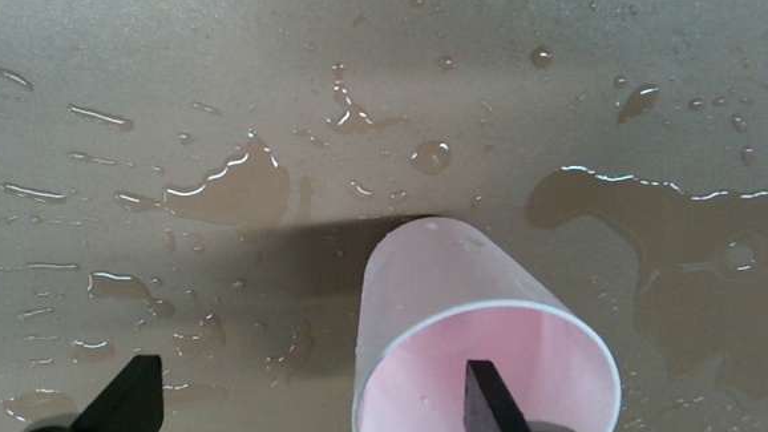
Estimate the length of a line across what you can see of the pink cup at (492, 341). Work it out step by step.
True span ~ 6.3 cm
Edge pixels: (355, 387), (573, 315)
Span in the image = sqrt((573 - 355)**2 + (387 - 315)**2) = 230 px
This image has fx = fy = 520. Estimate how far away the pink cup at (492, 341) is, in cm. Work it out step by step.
Depth = focal length * true span / span in the image = 520 * 6.3 / 230 = 14.2 cm
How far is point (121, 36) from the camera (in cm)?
18.5
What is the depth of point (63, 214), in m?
0.209
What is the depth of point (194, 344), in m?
0.234
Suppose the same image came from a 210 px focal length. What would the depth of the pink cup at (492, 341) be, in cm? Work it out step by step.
Depth = focal length * true span / span in the image = 210 * 6.3 / 230 = 5.8 cm
